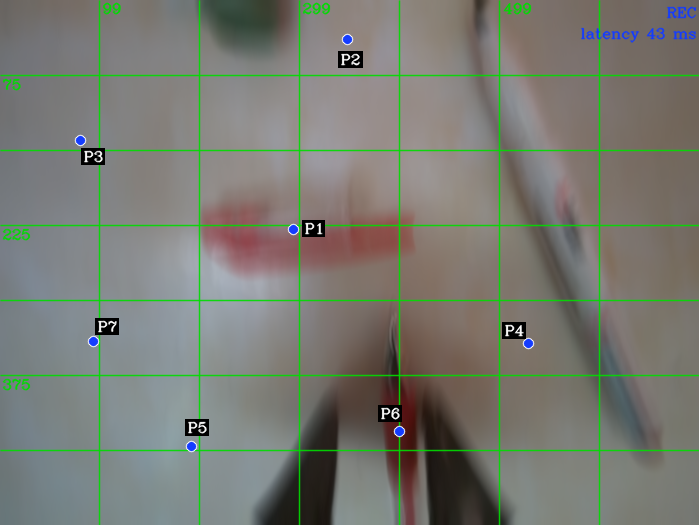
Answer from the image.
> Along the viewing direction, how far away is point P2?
2.6 inches.
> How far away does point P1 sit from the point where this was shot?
3.0 inches.
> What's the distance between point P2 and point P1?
1.7 inches.
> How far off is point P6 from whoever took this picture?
3.5 inches.
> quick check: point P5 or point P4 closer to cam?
Point P4.
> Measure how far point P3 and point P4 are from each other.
5.2 inches.
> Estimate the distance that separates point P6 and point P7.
3.7 inches.
